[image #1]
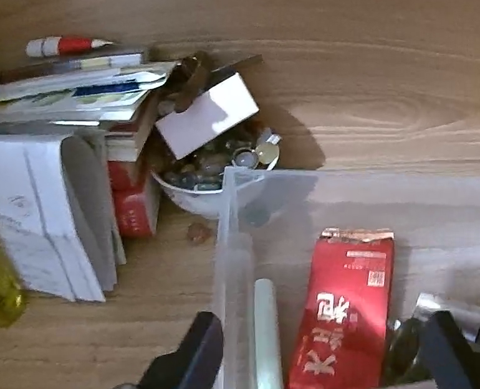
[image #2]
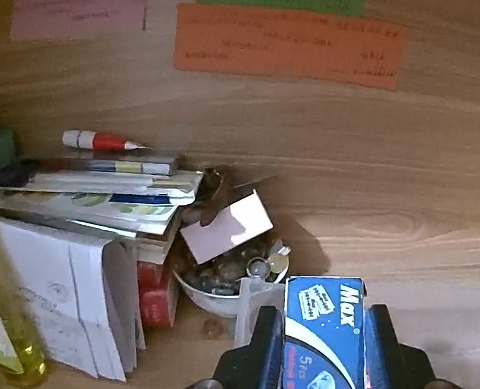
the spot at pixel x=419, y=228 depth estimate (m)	0.404
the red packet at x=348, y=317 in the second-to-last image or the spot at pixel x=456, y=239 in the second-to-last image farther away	spot at pixel x=456, y=239 in the second-to-last image
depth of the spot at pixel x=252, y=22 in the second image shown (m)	0.319
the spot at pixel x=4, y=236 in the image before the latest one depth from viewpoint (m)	0.236
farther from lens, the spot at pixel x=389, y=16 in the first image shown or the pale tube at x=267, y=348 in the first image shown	spot at pixel x=389, y=16 in the first image shown
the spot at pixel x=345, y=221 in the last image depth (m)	0.401
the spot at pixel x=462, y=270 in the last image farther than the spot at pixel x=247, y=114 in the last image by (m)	0.071
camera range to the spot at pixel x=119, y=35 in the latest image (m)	0.323
